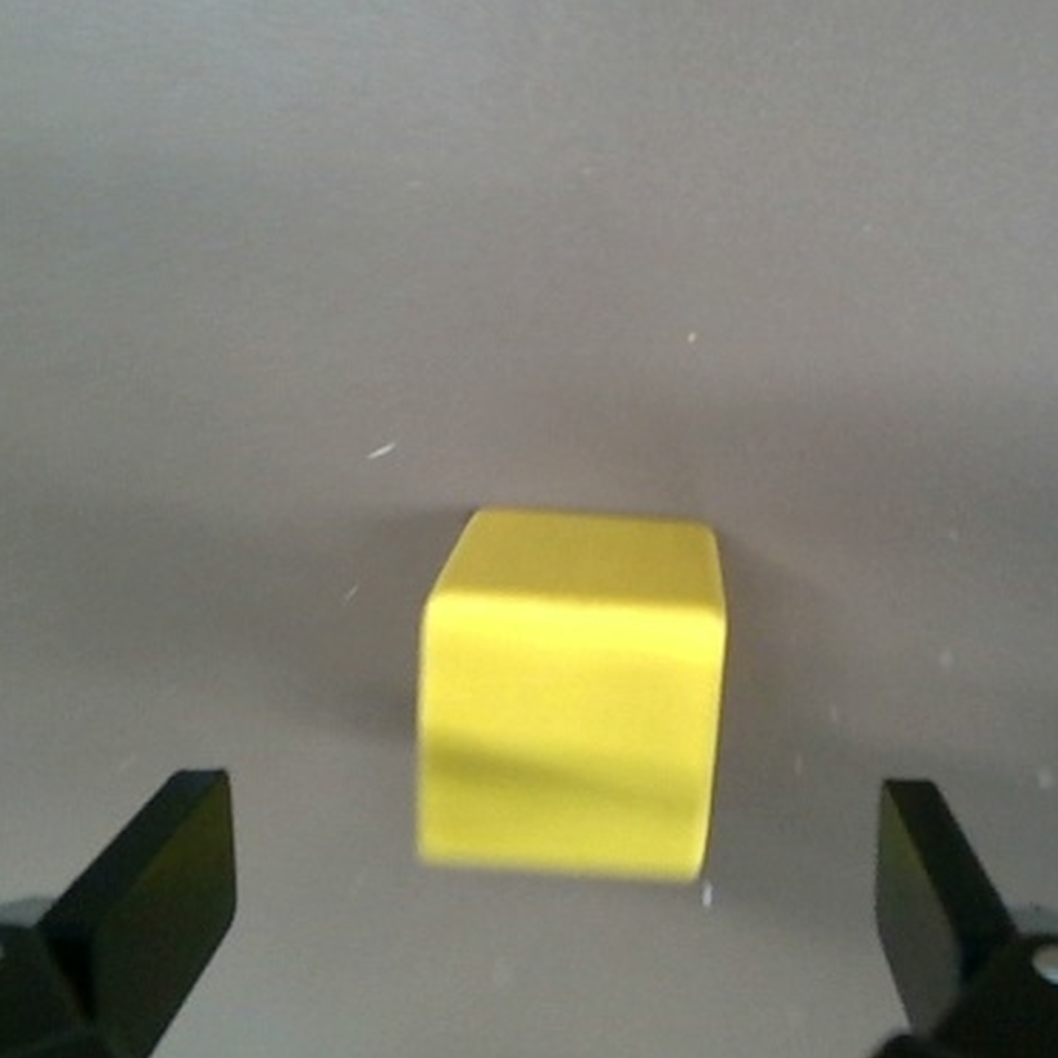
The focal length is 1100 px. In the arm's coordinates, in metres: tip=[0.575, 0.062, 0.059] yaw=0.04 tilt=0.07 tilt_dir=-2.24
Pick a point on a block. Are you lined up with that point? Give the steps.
Block: at (575, 698)
Going straight down, the gripper lands at: (576, 749)
Offset right in the image ≈ 0.000 m
Offset up in the image ≈ 0.009 m
Image right, in the arm's axes = (cos(yaw), sin(yaw)) = (cos(0.04), sin(0.04)) = (0.999, 0.040)
Image up, in the arm's axes = (-sin(yaw), cos(yaw)) = (-0.040, 0.999)
Move = offset right × image right + offset up × image up = 0.000 × (0.999, 0.040) + 0.009 × (-0.040, 0.999) = (0.000, 0.009) m
Goal = tip + move = (0.575, 0.062) + (0.000, 0.009) = (0.575, 0.071) m
Length of the move = √(0.000² + 0.009²) = 0.009 m
Lined up (within 0.02 m)? 0.009 < 0.02, so yes
